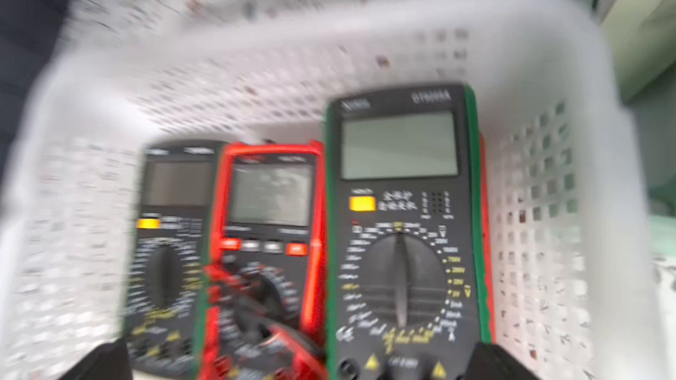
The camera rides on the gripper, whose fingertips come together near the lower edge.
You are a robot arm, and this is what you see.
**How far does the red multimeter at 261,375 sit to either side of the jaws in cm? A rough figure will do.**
Left: 3 cm.

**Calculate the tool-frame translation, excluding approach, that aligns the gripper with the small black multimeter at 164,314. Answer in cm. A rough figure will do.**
Left: 11 cm / down: 14 cm.

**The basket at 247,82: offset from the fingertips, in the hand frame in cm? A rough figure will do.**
Left: 4 cm / up: 2 cm / forward: 19 cm.

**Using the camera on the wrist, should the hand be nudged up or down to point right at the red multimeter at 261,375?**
Down.

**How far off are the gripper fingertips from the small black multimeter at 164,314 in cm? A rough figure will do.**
22 cm.

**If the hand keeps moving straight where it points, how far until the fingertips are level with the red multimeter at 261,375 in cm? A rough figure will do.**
8 cm.

